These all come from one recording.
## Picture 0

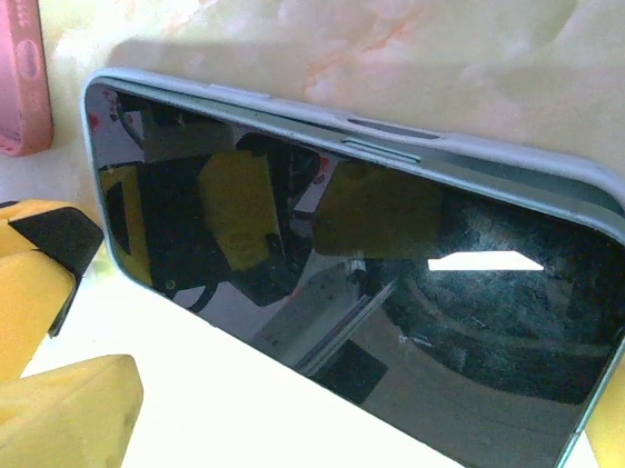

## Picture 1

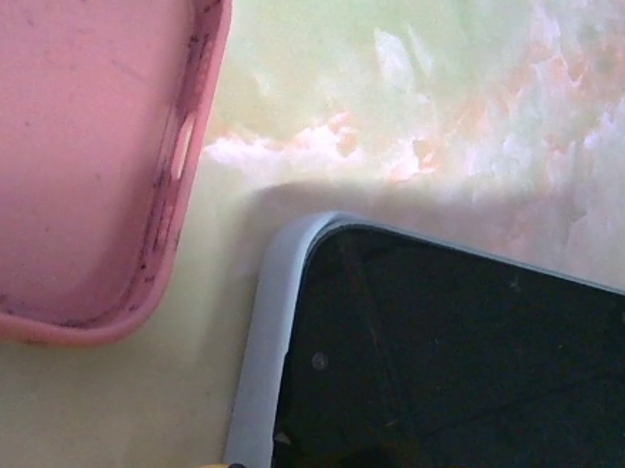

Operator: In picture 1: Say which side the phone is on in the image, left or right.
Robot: Right
